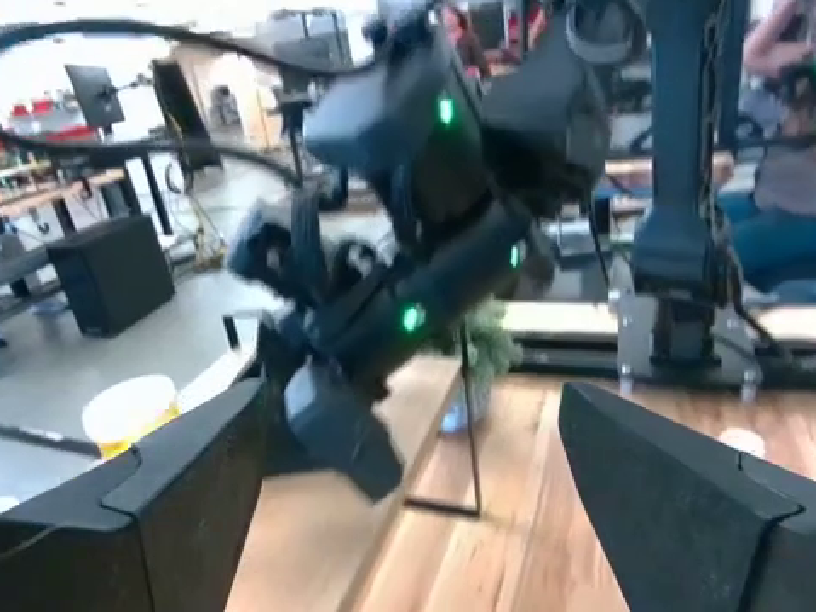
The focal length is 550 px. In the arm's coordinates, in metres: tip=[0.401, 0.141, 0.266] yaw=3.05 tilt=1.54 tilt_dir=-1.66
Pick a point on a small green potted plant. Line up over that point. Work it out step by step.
Small green potted plant: at (493, 346)
Going straight down, the gripper lands: below the image
Offset right in the image ≈ 0.068 m
Offset up in the image ≈ 0.369 m
Image right, in the arm's axes = (cos(yaw), sin(yaw)) = (cos(3.05), sin(3.05)) = (-0.996, 0.091)
Image up, in the arm's axes = (-sin(yaw), cos(yaw)) = (-0.091, -0.996)
Move = offset right × image right + offset up × image up = 0.068 × (-0.996, 0.091) + 0.369 × (-0.091, -0.996) = (-0.101, -0.361) m
Target = tip + move = (0.401, 0.141) + (-0.101, -0.361) = (0.300, -0.220) m
Distance to move = √((-0.101)² + (-0.361)²) = 0.375 m
Lined up before the move (within 0.02 m)? 0.375 ≥ 0.02, so no
